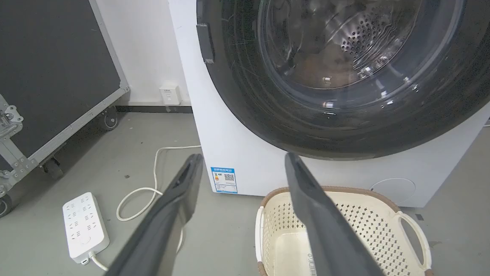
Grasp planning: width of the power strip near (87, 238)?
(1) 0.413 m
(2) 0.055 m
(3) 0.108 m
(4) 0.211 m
3
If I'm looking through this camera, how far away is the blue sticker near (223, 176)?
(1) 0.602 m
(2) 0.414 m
1
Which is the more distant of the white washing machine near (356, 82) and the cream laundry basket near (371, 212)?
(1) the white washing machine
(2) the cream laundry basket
2
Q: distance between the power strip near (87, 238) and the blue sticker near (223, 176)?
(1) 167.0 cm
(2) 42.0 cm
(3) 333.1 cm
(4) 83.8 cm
2
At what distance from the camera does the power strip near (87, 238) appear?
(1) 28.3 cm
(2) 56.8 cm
2
